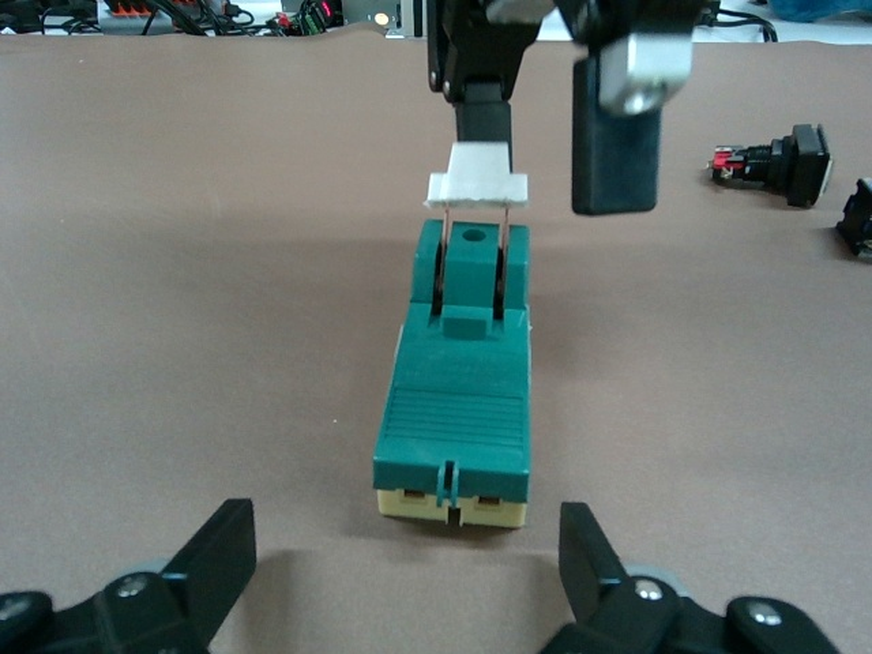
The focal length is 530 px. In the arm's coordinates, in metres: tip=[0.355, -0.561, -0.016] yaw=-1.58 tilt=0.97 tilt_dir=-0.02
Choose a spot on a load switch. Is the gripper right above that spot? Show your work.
Load switch: at (457, 395)
Going straight down, the gripper lands at: (407, 532)
Offset right in the image ≈ 0.016 m
Offset up in the image ≈ 0.024 m
Image right, in the arm's axes = (cos(yaw), sin(yaw)) = (cos(-1.58), sin(-1.58)) = (-0.009, -1.000)
Image up, in the arm's axes = (-sin(yaw), cos(yaw)) = (1.000, -0.009)
Move = offset right * image right + offset up * image up = 0.016 * (-0.009, -1.000) + 0.024 * (1.000, -0.009) = (0.024, -0.016) m
Goal = tip + move = (0.355, -0.561) + (0.024, -0.016) = (0.379, -0.577) m
Distance to move = sqrt(0.024^2 + (-0.016)^2) = 0.029 m
Lined up (within 0.02 m)? 0.029 >= 0.02, so no
